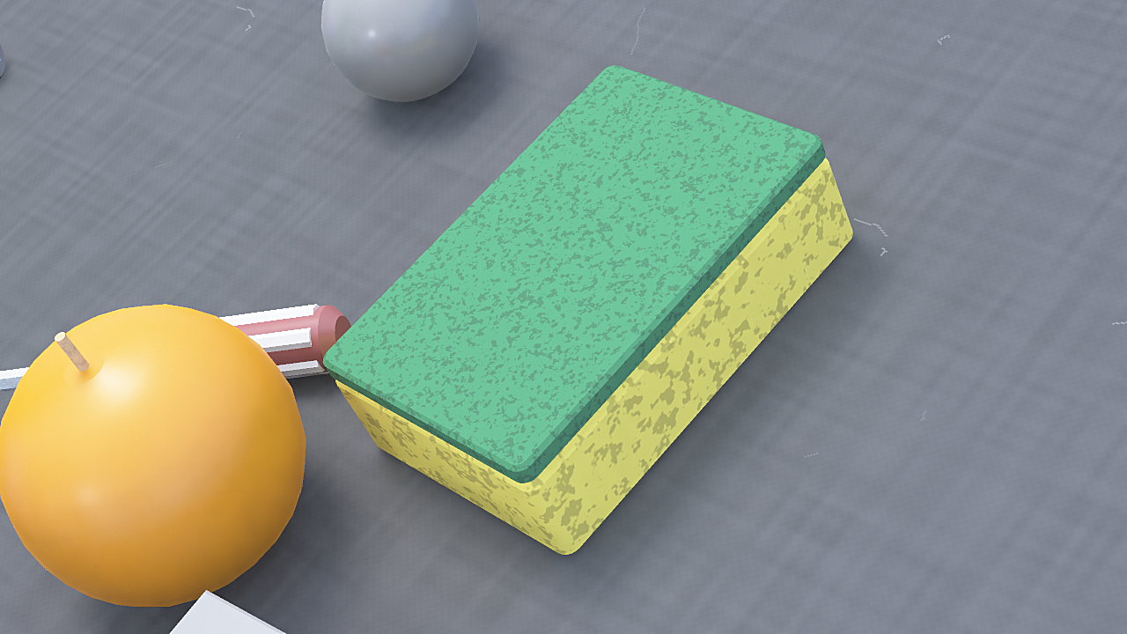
Seen from the camera, which is farther off, the spot at pixel (649, 56) or the spot at pixel (679, 322)?
spot at pixel (649, 56)

Compute the depth of the sponge at (592, 301) in camera coordinates. Measure in m. Digits only.
0.43

How far is the spot at pixel (819, 238) from where the picture was taken, in m? Digits only.
0.45

depth of the spot at pixel (249, 455)
Measure in m. Digits only.
0.43

Find the distance between the spot at pixel (653, 256) and the camera. Measure in m. Digits only.
0.44

Tell me the distance between the camera and the spot at pixel (1012, 21). Measure in m. Digits only.
0.50

